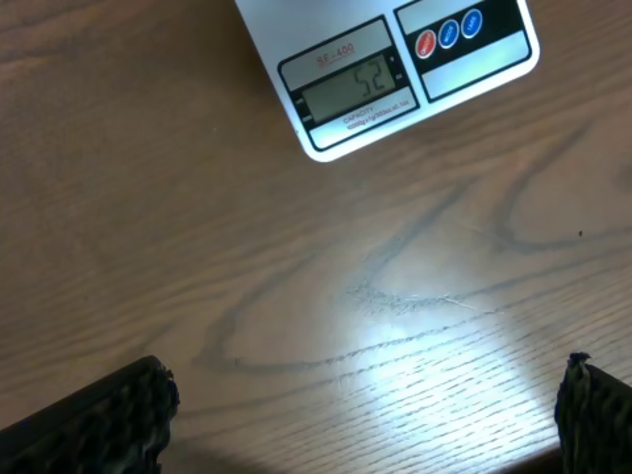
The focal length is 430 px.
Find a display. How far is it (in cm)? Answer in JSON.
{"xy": [362, 83], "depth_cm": 24.9}
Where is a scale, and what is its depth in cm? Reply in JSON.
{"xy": [374, 61], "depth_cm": 24.6}
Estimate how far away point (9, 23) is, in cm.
26.0
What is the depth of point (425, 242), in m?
0.28
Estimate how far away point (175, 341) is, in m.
0.29
